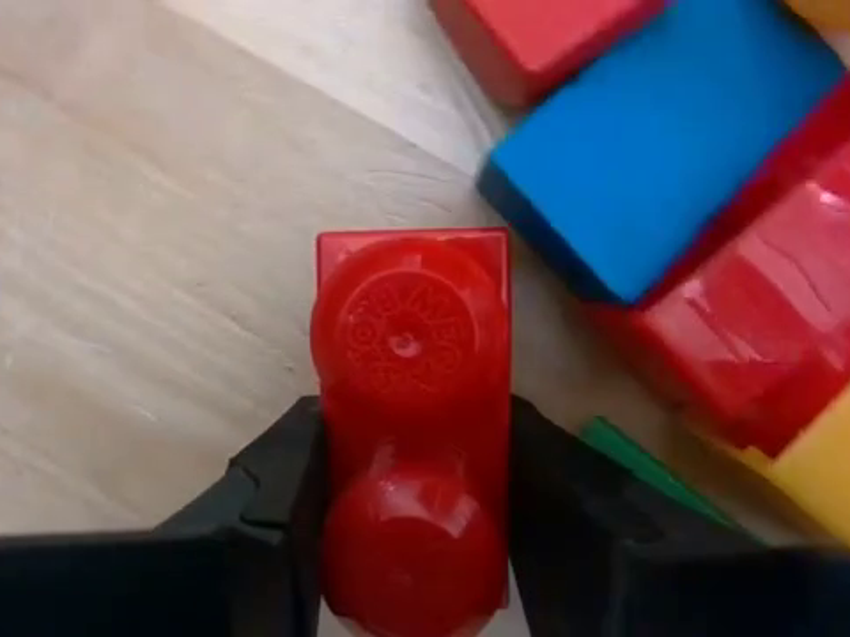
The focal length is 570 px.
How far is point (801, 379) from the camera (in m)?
0.064
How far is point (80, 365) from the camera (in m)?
0.106
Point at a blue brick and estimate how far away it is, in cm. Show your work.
Pixel: (650, 151)
Endpoints: (588, 66), (732, 195)
Span in the image = √((732 - 588)² + (195 - 66)²) = 193 px
True span ≈ 2.6 cm
Depth = focal length × true span / span in the image = 570 × 2.6 / 193 = 7.7 cm
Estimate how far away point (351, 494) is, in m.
0.074
